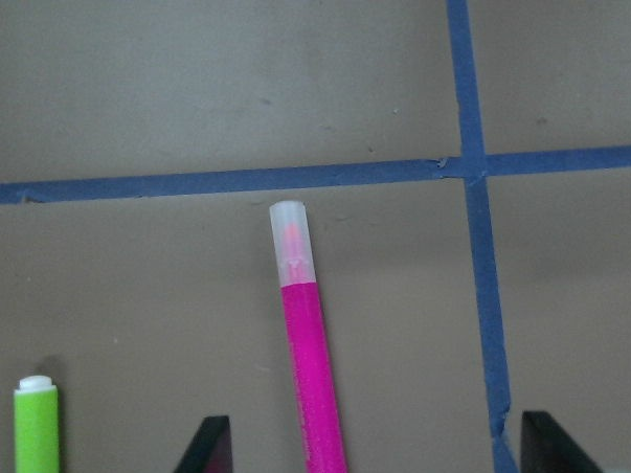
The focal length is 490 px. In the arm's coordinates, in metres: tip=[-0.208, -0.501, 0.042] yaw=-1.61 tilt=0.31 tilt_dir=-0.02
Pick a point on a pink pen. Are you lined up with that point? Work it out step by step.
Pink pen: at (312, 376)
Where the gripper would land: (366, 409)
Error right in the image ≈ -0.022 m
Error up in the image ≈ 0.015 m
Image right, in the arm's axes = (cos(yaw), sin(yaw)) = (cos(-1.61), sin(-1.61)) = (-0.039, -0.999)
Image up, in the arm's axes = (-sin(yaw), cos(yaw)) = (0.999, -0.039)
Move = error right × image right + error up × image up = -0.022 × (-0.039, -0.999) + 0.015 × (0.999, -0.039) = (0.016, 0.021) m
Goal = tip + move = (-0.208, -0.501) + (0.016, 0.021) = (-0.192, -0.480) m
Distance to move = √(0.016² + 0.021²) = 0.026 m
Lined up (within 0.02 m)? 0.026 ≥ 0.02, so no
